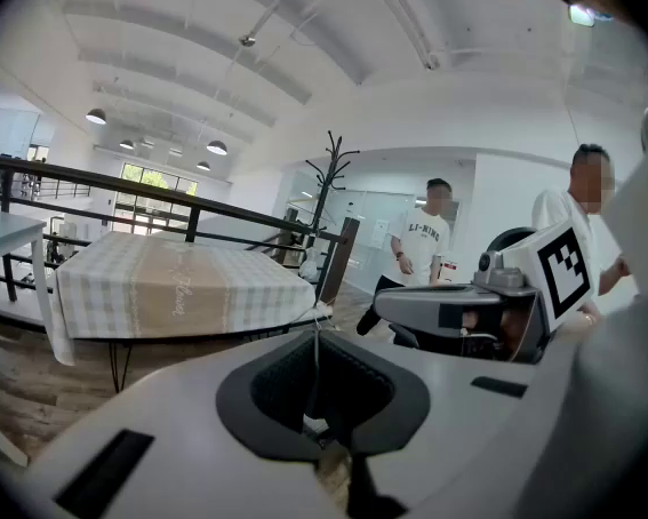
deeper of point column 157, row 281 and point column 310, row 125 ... point column 310, row 125
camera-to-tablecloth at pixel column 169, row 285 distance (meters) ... 0.42
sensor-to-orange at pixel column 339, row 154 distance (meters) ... not visible
